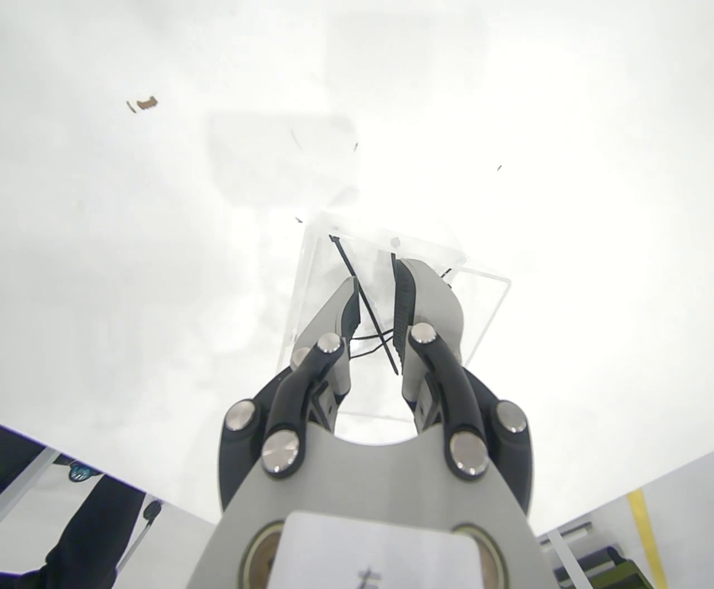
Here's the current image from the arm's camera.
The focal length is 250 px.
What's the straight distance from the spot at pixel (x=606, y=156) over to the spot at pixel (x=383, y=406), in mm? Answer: 214
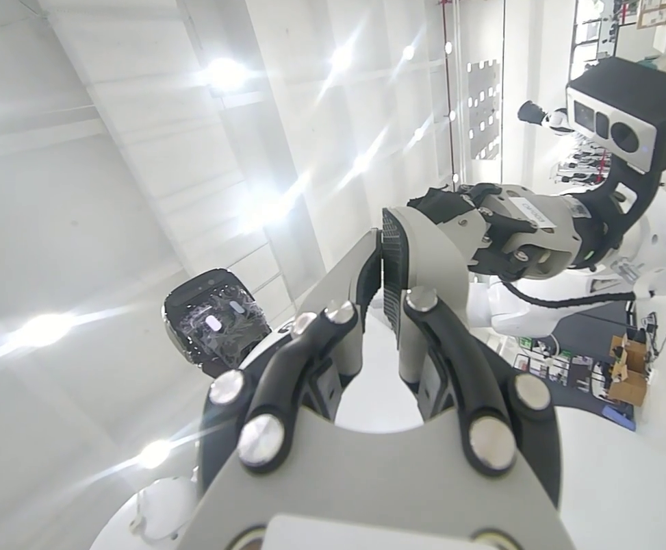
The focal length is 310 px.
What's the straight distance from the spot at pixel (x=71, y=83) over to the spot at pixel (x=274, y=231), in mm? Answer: 2941
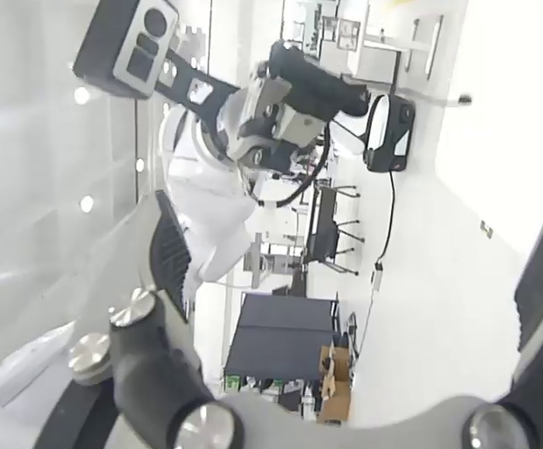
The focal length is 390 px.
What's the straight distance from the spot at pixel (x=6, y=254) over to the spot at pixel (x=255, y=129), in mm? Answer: 6192
